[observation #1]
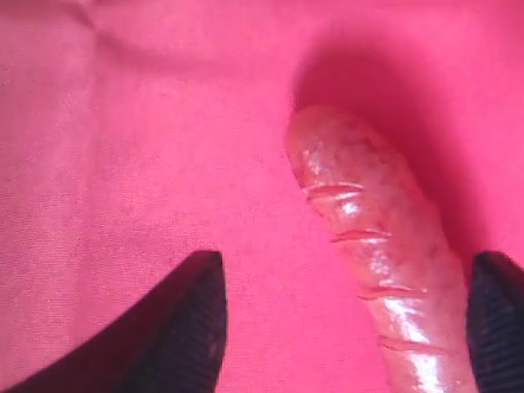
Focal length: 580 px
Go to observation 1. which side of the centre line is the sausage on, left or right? right
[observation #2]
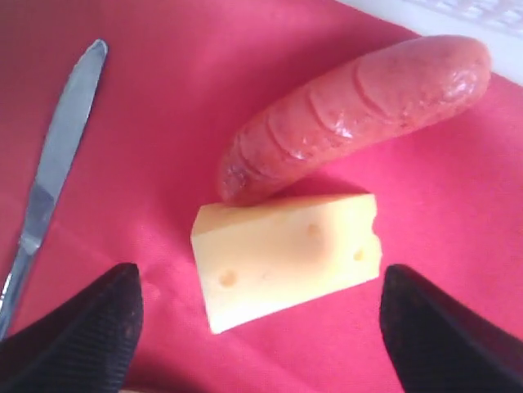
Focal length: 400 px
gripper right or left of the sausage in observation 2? left
